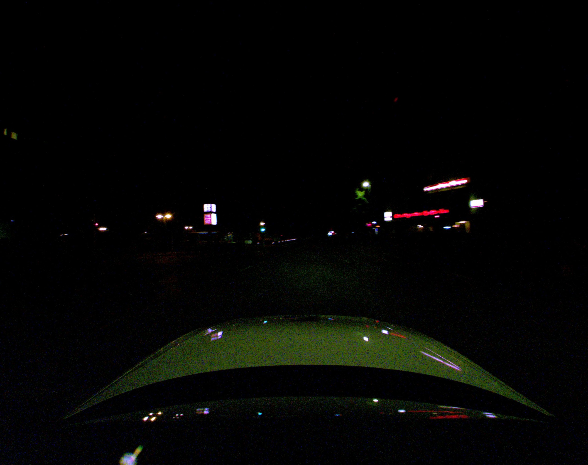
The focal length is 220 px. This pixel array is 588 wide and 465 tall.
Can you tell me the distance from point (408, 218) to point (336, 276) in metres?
26.7

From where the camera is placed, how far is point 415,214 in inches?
1173

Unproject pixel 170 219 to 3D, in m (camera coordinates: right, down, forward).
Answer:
(-13.76, -1.27, 23.64)

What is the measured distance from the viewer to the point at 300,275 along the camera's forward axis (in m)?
8.13

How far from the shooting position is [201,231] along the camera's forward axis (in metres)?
46.5

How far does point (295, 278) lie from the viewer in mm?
7849

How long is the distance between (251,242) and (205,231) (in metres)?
11.9

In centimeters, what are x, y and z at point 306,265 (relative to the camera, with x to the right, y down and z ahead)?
(40, 170, 1097)

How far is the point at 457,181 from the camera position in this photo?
83.1ft

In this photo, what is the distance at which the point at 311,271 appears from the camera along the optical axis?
9063 millimetres

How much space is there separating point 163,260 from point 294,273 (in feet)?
39.4

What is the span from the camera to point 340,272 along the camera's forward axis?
29.0 feet

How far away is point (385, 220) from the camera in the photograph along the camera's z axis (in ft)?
130

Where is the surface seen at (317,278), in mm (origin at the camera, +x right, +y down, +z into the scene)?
(658, 1608, 7552)

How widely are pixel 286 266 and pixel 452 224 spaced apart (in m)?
26.9

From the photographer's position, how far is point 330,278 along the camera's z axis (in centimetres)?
768

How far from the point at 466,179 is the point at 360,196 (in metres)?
11.9

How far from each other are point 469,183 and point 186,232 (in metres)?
47.4
